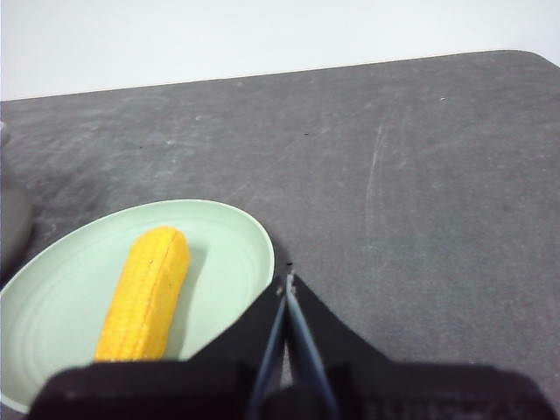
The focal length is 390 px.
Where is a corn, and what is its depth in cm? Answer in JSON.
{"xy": [147, 293], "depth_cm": 25.0}
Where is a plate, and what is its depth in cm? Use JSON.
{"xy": [249, 231], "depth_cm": 32.1}
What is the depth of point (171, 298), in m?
0.272
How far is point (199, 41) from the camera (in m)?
0.732
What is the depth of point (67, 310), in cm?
29.6
